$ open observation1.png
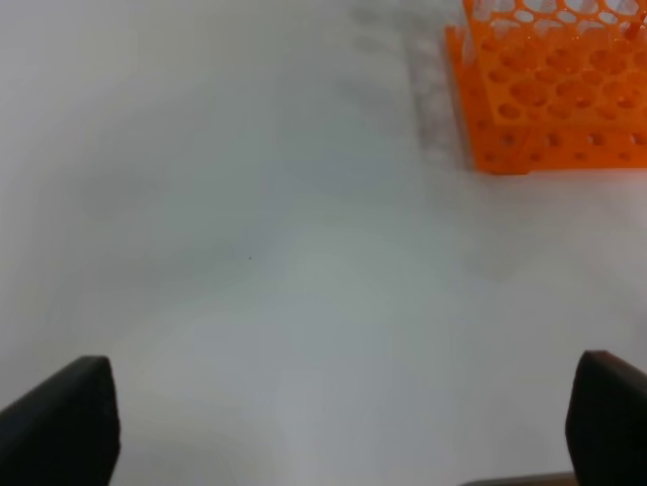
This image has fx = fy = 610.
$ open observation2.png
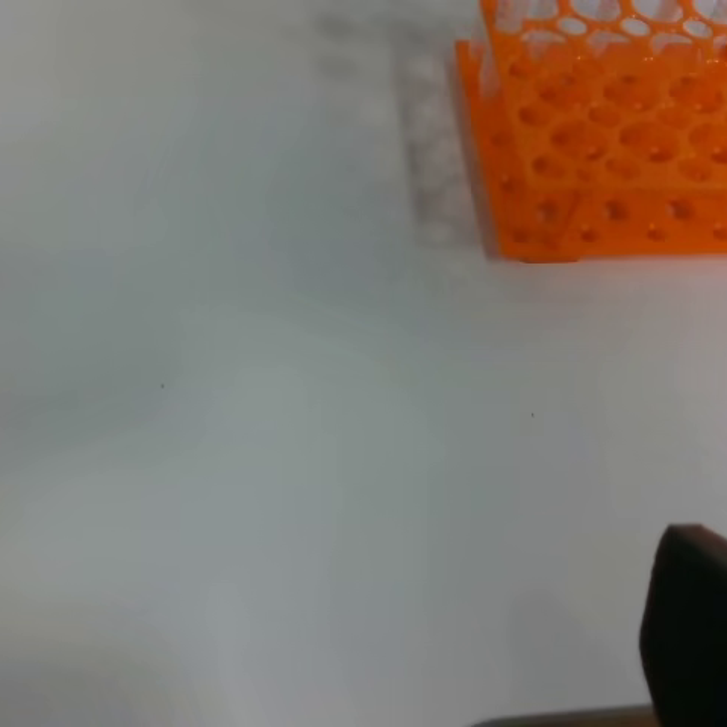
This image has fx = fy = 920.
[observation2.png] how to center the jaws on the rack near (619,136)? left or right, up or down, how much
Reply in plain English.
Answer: For a straight-on approach to the rack near (619,136), shift the end effector 156 millimetres right and 5 millimetres up.
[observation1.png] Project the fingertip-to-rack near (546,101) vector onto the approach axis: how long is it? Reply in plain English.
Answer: The gripper's remaining advance to be level with the rack near (546,101) is 326 millimetres.
